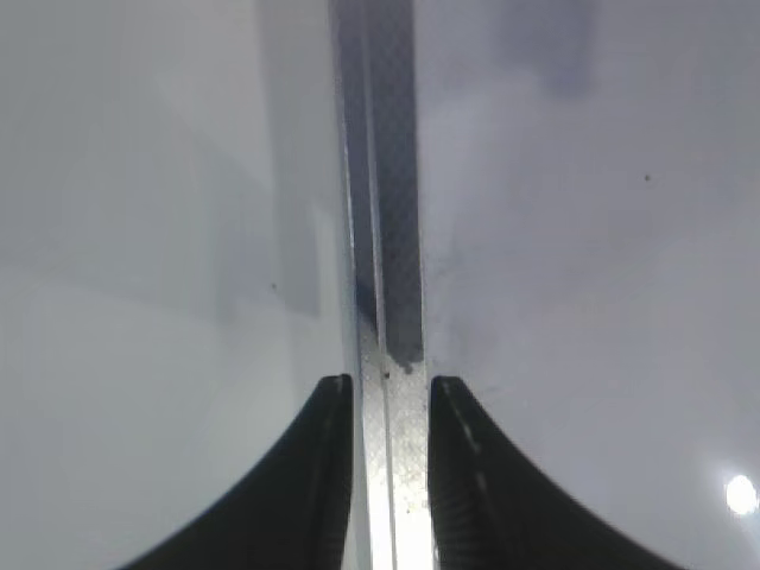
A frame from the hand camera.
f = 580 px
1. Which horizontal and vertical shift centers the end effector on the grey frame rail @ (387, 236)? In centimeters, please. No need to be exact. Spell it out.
left by zero centimetres, then up by three centimetres
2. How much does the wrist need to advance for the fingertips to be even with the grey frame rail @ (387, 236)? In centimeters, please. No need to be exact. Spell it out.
three centimetres
